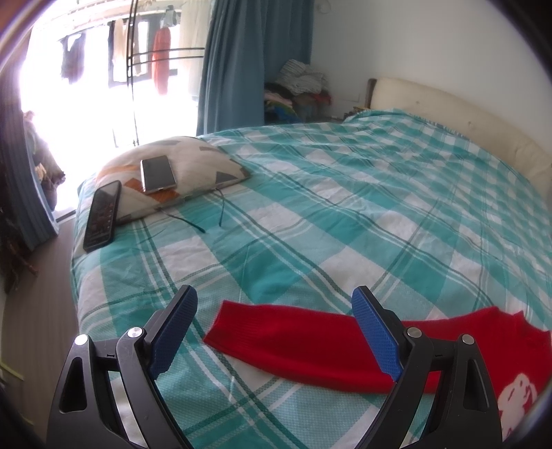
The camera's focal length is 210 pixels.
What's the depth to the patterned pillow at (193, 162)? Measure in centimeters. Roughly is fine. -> 48cm.
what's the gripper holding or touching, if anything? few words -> Nothing held, fingers open
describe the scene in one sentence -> A black gripper is over a bed with a teal-and-white checked cover, with a red garment spread on it, two dark phones at the left, and a bright window with curtains behind.
